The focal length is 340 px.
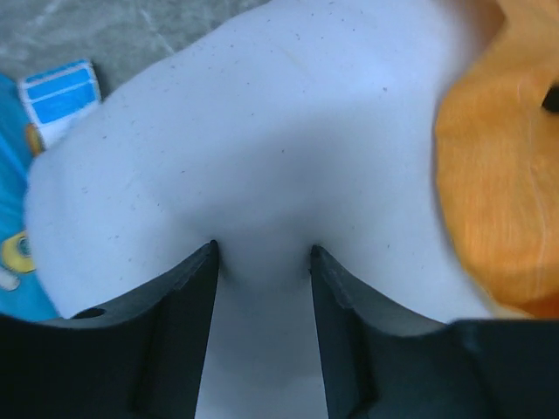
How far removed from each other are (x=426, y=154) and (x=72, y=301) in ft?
0.650

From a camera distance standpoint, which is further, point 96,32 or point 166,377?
point 96,32

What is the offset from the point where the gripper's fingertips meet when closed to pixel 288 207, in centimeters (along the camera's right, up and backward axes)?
(1.1, 2.0, -0.6)

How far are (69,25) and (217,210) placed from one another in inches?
8.26

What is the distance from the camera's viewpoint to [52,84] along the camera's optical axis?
23.7 centimetres

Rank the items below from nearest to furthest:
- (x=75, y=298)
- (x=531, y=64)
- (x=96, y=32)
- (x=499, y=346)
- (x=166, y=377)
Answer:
(x=499, y=346) < (x=166, y=377) < (x=531, y=64) < (x=75, y=298) < (x=96, y=32)

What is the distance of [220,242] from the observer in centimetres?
16.2

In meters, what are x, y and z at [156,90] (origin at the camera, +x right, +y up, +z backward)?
(-0.060, 0.061, -0.169)

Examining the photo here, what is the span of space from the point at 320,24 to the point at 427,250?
12.2cm

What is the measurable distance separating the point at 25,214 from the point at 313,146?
0.163 metres

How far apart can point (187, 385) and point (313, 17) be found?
16.3cm

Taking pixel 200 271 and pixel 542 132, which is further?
pixel 542 132

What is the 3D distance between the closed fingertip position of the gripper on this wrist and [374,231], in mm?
53

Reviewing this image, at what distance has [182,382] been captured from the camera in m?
0.097

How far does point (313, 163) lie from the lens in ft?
0.511

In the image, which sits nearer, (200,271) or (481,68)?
(200,271)

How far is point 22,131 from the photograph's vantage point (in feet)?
0.713

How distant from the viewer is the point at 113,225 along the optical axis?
180mm

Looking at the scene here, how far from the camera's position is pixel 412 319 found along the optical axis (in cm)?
7.2

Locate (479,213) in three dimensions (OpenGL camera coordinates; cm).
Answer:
(9.4, -0.1, -15.9)

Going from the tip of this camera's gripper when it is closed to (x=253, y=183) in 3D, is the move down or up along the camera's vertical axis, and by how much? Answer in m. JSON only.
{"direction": "up", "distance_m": 0.030}

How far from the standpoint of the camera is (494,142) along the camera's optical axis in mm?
158

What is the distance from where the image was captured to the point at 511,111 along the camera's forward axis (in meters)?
0.157

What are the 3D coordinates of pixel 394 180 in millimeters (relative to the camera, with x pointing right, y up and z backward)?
(55, 15, -162)

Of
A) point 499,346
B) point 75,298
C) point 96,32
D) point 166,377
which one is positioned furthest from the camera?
point 96,32

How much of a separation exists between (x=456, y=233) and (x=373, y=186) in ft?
0.152

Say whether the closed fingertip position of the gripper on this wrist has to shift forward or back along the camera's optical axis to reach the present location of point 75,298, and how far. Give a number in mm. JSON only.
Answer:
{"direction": "forward", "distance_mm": 33}
